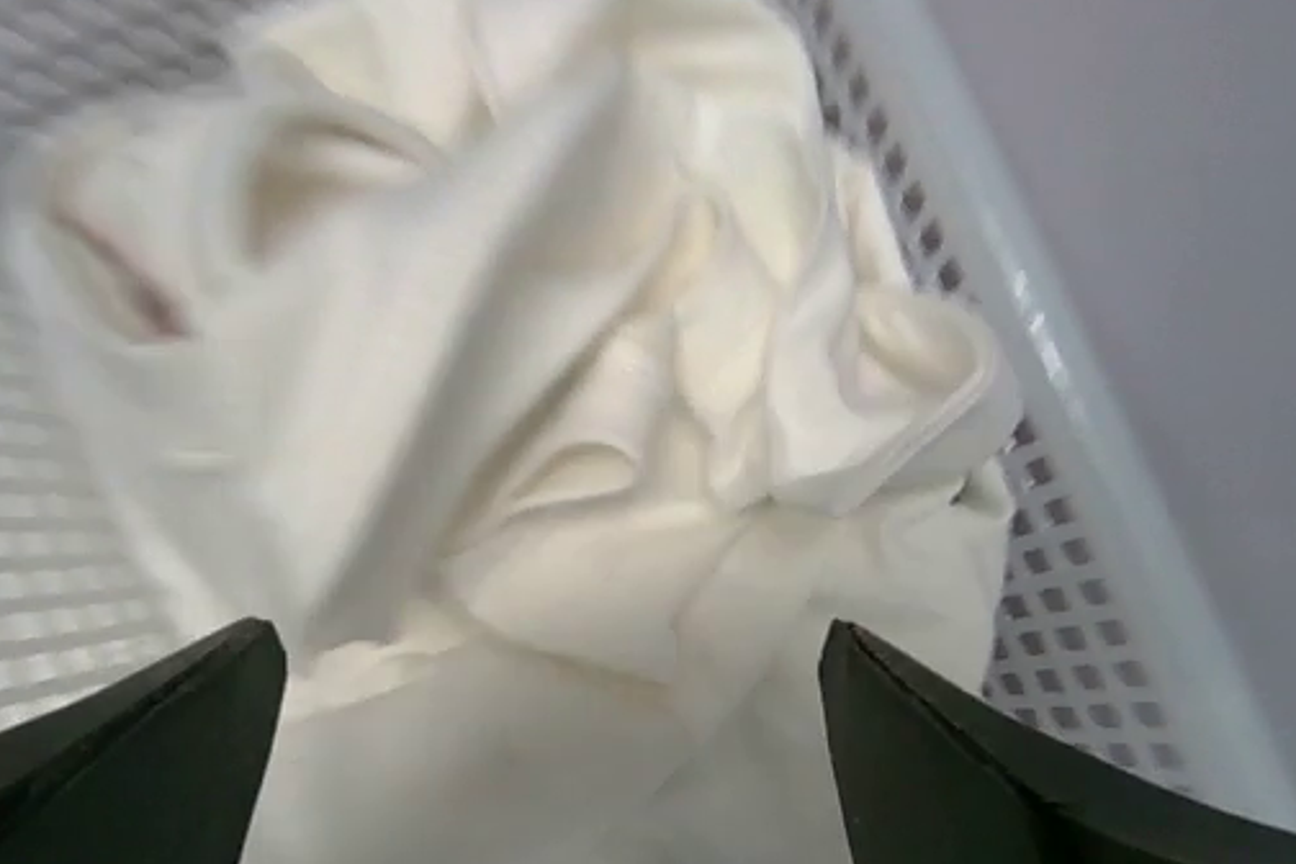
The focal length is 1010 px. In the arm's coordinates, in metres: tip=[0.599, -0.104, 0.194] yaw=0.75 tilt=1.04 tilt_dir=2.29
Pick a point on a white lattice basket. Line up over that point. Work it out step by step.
White lattice basket: at (1055, 569)
Spot straight below the gripper: (547, 657)
Gap right in the picture ~ 0.123 m
Gap up in the picture ~ 0.022 m
Picture right, in the arm's axes = (cos(yaw), sin(yaw)) = (cos(0.75), sin(0.75)) = (0.732, 0.682)
Picture up, in the arm's axes = (-sin(yaw), cos(yaw)) = (-0.682, 0.732)
Move = gap right * picture right + gap up * picture up = 0.123 * (0.732, 0.682) + 0.022 * (-0.682, 0.732) = (0.075, 0.100) m
Goal = tip + move = (0.599, -0.104) + (0.075, 0.100) = (0.674, -0.004) m
Length of the move = sqrt(0.075**2 + 0.100**2) = 0.125 m
Already lined up (within 0.02 m)? 0.125 >= 0.02, so no
